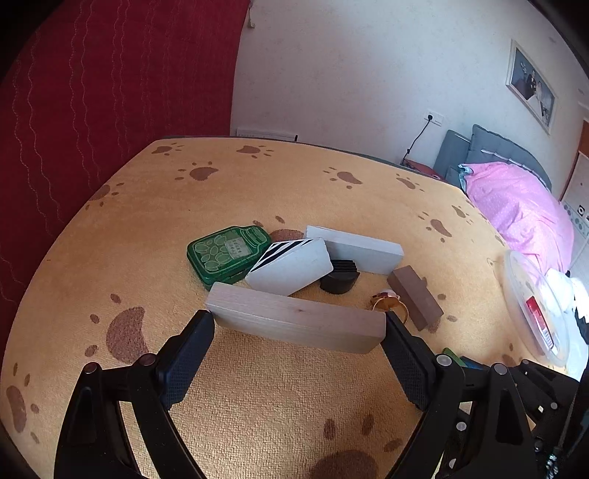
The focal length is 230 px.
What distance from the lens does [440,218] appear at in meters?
0.322

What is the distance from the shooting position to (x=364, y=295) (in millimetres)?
182

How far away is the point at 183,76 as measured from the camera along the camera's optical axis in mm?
429

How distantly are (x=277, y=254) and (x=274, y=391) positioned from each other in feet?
0.295

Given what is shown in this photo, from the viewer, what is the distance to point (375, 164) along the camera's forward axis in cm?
42.7

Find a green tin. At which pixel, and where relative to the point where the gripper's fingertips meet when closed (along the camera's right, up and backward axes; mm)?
(224, 254), offset (-52, 32, -32)

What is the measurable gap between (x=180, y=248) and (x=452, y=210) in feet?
1.511

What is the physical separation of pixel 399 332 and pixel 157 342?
0.468 feet

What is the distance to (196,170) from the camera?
11.33 inches

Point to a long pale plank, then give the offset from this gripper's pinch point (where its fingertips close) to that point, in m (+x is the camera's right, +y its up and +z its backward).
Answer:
[295,318], offset (0.000, 0.003, 0.029)

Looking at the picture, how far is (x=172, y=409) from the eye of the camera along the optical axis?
9.3 centimetres

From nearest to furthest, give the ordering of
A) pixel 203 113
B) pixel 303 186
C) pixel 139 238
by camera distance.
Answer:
pixel 139 238 < pixel 303 186 < pixel 203 113

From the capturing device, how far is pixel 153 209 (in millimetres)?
213

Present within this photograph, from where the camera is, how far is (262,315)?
0.335 ft

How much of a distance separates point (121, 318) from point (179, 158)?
279mm

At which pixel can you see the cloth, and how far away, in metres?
(257, 386), 0.117 metres

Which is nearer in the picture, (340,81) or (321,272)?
(321,272)

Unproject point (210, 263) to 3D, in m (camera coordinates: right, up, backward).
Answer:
(-0.061, -0.010, -0.154)

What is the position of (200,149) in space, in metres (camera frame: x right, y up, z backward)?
(-0.166, 0.177, -0.346)

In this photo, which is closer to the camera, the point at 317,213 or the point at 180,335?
the point at 180,335
